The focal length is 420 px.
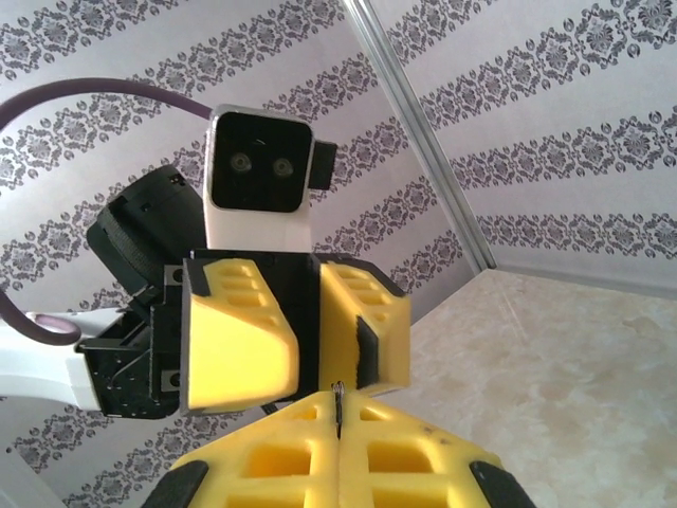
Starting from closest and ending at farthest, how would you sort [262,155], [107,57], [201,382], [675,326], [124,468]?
[201,382]
[262,155]
[675,326]
[107,57]
[124,468]

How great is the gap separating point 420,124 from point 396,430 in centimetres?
83.3

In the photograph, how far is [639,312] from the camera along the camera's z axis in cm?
54.6

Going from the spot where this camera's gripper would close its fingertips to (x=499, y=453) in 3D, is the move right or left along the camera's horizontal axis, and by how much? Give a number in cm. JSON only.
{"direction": "right", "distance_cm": 18.3}

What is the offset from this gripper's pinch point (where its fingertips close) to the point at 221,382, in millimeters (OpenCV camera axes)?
(-34, 0, 24)

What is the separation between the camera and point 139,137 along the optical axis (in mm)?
693

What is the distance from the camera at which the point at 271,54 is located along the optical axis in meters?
0.750

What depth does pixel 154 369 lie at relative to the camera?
0.176 m

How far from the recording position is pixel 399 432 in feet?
0.238

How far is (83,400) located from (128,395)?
3.6cm

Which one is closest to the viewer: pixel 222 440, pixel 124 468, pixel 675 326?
pixel 222 440

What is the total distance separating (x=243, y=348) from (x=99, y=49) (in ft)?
2.450

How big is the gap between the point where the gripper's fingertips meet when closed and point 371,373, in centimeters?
3.3

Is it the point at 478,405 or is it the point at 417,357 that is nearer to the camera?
the point at 478,405

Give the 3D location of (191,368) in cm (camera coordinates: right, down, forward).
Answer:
(-4.3, 3.2, 12.1)

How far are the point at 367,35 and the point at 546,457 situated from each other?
0.745 metres

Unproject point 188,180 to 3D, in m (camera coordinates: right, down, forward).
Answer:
(-0.261, -0.136, 0.724)

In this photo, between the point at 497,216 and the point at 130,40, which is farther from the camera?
the point at 497,216

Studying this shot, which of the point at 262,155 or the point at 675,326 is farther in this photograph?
the point at 675,326

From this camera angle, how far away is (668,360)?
0.460m

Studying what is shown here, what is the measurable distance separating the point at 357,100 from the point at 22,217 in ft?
1.998

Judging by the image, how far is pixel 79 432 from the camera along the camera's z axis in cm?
70.2

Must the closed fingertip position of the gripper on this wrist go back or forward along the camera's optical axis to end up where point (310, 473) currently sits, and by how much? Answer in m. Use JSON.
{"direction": "back", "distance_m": 0.032}

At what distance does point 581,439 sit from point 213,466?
1.592 feet

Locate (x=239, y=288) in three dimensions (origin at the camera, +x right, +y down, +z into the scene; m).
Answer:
(-0.034, 0.010, 0.141)

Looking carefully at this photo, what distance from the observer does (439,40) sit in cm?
68.1

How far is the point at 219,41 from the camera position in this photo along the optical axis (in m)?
0.719
